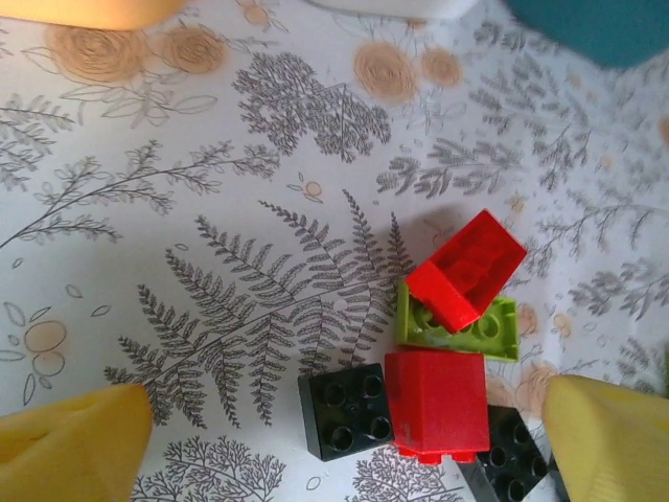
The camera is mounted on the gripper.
[request] To separate the tilted red brick near (467, 267) from the black brick near (345, 410) by inserting the gripper between them, on which side of the tilted red brick near (467, 267) does it enter in the image, left or right?
A) left B) right
[reply] A
[request] Which would survive longer if the image were gradually cropped from the right: the tilted red brick near (467, 267) or the black brick near (345, 410)?
A) the black brick B) the tilted red brick
[reply] A
